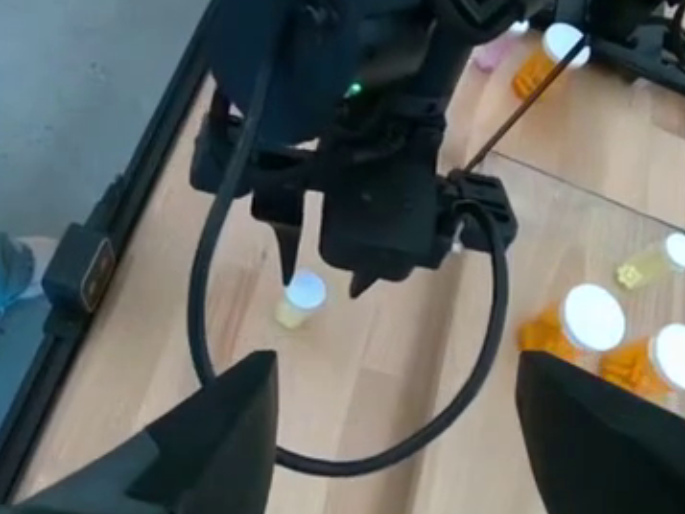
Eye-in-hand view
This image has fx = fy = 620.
Distance from the fingertips to the white cap at pixel (591, 313): 338 mm.
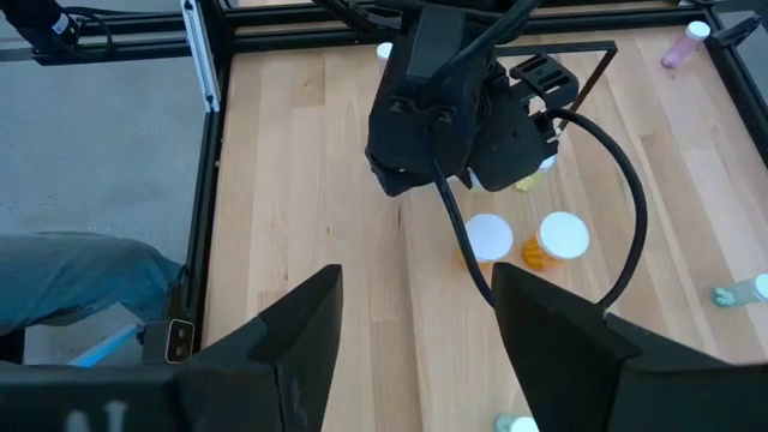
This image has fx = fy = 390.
Distance from the fingertips to the white cap at pixel (564, 233): 292 mm.
